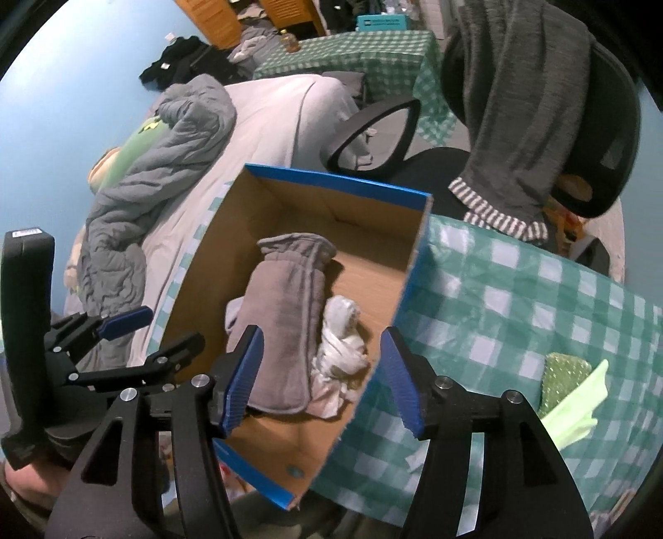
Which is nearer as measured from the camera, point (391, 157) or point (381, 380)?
point (381, 380)

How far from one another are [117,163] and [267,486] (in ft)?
5.38

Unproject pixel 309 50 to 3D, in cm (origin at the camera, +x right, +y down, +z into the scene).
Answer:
(-7.3, -142.0, 121.7)

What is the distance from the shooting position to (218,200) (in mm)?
456

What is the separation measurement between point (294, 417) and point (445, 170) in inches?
23.93

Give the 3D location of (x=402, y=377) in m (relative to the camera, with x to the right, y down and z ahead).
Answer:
(0.031, 0.041, 0.087)

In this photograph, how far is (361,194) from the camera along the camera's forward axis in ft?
0.78

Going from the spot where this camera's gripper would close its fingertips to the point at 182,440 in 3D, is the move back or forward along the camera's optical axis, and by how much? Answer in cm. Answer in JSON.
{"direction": "back", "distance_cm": 7.8}

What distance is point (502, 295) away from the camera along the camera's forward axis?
24.0 cm

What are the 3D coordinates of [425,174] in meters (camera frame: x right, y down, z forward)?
(0.257, -0.232, 0.561)

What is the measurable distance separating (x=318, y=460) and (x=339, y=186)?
31.9 cm

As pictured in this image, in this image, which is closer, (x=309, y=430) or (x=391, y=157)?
(x=309, y=430)

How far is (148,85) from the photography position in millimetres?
1231

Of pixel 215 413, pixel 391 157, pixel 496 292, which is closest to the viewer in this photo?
pixel 215 413

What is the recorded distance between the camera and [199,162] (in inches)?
35.24

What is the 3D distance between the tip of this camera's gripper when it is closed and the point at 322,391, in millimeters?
155

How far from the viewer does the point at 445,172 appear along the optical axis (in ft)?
1.79

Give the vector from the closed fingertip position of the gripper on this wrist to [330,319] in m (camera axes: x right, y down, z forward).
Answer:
(0.009, 0.015, 0.134)

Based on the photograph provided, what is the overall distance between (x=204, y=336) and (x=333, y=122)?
38.33 inches

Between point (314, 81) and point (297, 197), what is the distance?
3.082 ft

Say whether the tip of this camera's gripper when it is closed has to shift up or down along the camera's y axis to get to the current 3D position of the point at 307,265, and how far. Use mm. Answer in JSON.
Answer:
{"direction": "up", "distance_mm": 40}

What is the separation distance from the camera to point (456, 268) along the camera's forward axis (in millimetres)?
270

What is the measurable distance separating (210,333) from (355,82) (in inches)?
54.26

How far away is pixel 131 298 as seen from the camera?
836mm

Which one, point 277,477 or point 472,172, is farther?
point 472,172

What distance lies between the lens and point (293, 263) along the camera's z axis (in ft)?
0.93

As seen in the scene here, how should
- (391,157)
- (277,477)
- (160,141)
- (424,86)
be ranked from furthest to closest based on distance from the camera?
(424,86)
(160,141)
(391,157)
(277,477)
